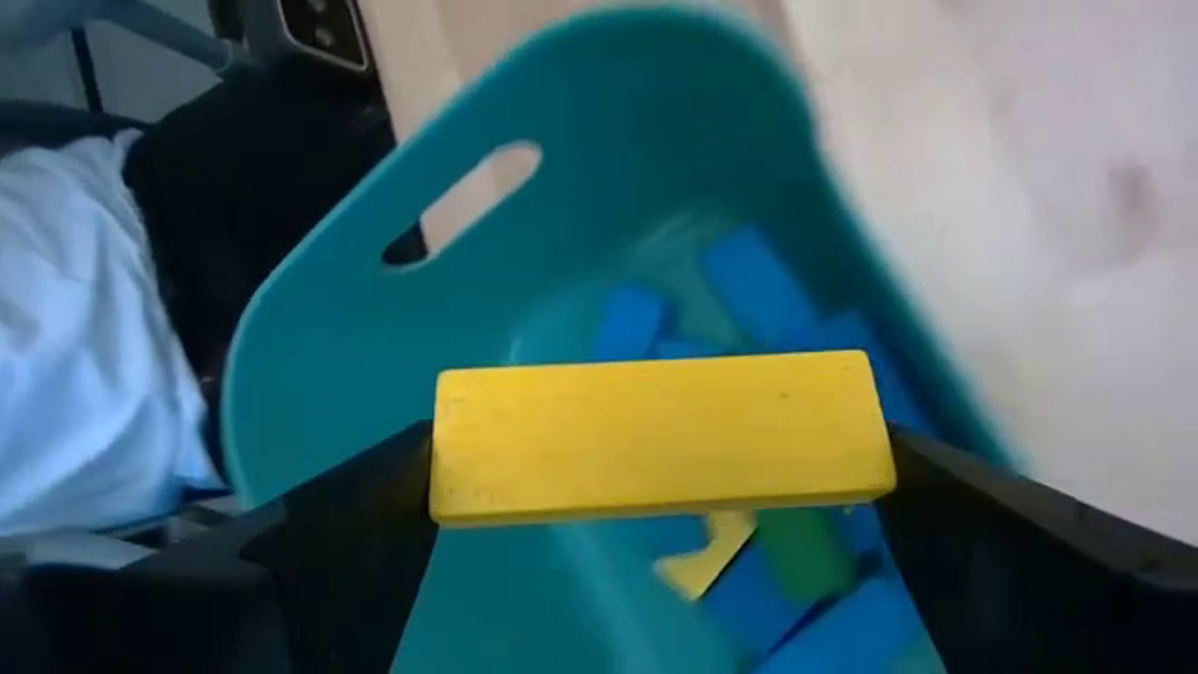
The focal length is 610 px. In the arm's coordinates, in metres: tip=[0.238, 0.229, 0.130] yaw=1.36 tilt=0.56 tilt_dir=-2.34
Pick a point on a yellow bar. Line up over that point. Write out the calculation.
Yellow bar: pixel (745, 431)
Spot straight below the gripper: (661, 441)
Error right in the image ≈ 0.016 m
Error up in the image ≈ 0.005 m
Image right, in the arm's axes = (cos(yaw), sin(yaw)) = (cos(1.36), sin(1.36)) = (0.209, 0.978)
Image up, in the arm's axes = (-sin(yaw), cos(yaw)) = (-0.978, 0.209)
Move = error right × image right + error up × image up = 0.016 × (0.209, 0.978) + 0.005 × (-0.978, 0.209) = (-0.002, 0.017) m
New position = tip + move = (0.238, 0.229) + (-0.002, 0.017) = (0.236, 0.246) m
Length of the move = √((-0.002)² + 0.017²) = 0.017 m
Lined up before the move (within 0.02 m)? 0.017 < 0.02, so yes
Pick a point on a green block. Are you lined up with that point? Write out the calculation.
Green block: pixel (809, 555)
Spot straight below the gripper: (661, 441)
Error right in the image ≈ 0.011 m
Error up in the image ≈ -0.060 m
Image right, in the arm's axes = (cos(yaw), sin(yaw)) = (cos(1.36), sin(1.36)) = (0.209, 0.978)
Image up, in the arm's axes = (-sin(yaw), cos(yaw)) = (-0.978, 0.209)
Move = error right × image right + error up × image up = 0.011 × (0.209, 0.978) + (-0.060) × (-0.978, 0.209) = (0.061, -0.002) m
New position = tip + move = (0.238, 0.229) + (0.061, -0.002) = (0.299, 0.227) m
Length of the move = √(0.061² + (-0.002)²) = 0.061 m
Lined up (within 0.02 m)? 0.061 ≥ 0.02, so no
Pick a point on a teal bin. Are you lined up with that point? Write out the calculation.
Teal bin: pixel (650, 94)
Spot straight below the gripper: (661, 441)
Error right in the image ≈ -0.020 m
Error up in the image ≈ 0.076 m
Image right, in the arm's axes = (cos(yaw), sin(yaw)) = (cos(1.36), sin(1.36)) = (0.209, 0.978)
Image up, in the arm's axes = (-sin(yaw), cos(yaw)) = (-0.978, 0.209)
Move = error right × image right + error up × image up = -0.020 × (0.209, 0.978) + 0.076 × (-0.978, 0.209) = (-0.079, -0.004) m
New position = tip + move = (0.238, 0.229) + (-0.079, -0.004) = (0.159, 0.225) m
Length of the move = √((-0.079)² + (-0.004)²) = 0.079 m
Lined up (within 0.02 m)? 0.079 ≥ 0.02, so no
